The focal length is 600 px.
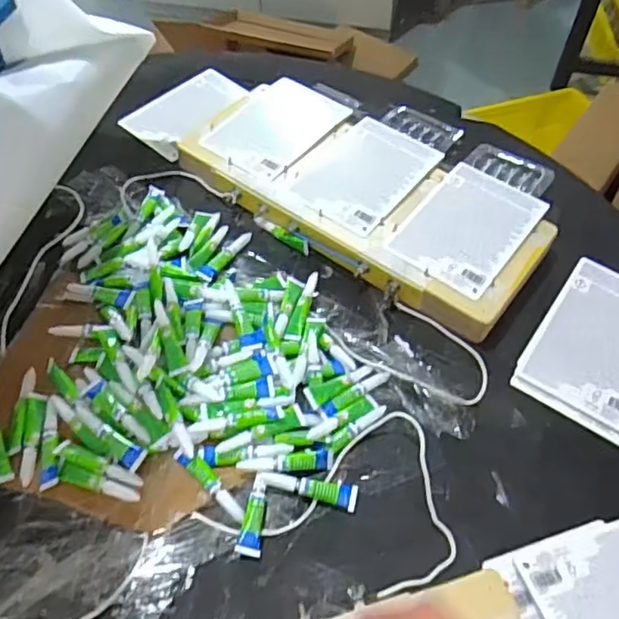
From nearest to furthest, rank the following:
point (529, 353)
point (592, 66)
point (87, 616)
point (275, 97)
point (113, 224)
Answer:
point (87, 616) → point (529, 353) → point (113, 224) → point (275, 97) → point (592, 66)

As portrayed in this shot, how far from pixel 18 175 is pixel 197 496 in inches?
12.02

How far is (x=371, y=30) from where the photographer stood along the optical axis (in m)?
2.361

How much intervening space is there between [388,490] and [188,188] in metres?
0.429

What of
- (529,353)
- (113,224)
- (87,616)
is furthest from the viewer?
(113,224)

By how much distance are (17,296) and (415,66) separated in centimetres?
198.5

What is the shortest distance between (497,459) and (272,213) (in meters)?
0.351

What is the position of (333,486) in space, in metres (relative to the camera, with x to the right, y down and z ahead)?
(0.020, 0.150, 0.508)

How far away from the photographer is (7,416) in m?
0.532

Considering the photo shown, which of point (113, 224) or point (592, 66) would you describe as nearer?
point (113, 224)

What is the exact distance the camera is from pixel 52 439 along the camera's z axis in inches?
20.59

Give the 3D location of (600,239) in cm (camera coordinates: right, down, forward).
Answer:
(33.1, -8.0, 68.1)

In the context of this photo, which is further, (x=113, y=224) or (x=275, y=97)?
(x=275, y=97)

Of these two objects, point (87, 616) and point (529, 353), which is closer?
point (87, 616)

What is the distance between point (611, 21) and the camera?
7.064 feet

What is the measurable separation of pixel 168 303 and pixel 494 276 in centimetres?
32.8

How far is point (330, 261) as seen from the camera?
2.168ft

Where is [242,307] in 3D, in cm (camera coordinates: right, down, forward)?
(-6.6, -0.2, 59.4)

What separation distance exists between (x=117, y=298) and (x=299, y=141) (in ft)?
0.953

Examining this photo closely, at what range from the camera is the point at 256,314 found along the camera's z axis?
1.970 feet

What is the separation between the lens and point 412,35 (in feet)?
8.130

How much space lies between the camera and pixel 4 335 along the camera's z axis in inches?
23.39

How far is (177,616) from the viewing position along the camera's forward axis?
45.8 cm
